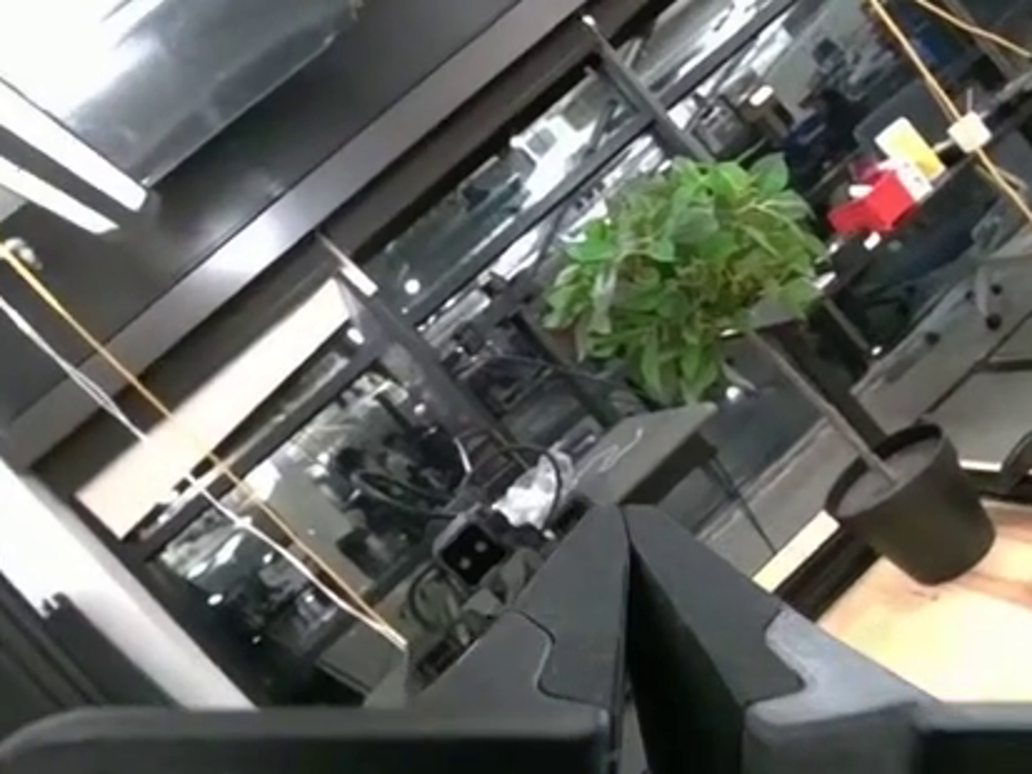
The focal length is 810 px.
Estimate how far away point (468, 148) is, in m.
3.58
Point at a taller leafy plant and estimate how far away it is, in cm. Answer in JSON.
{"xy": [700, 248], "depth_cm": 62.0}
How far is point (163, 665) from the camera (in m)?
3.52
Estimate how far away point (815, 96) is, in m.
3.99
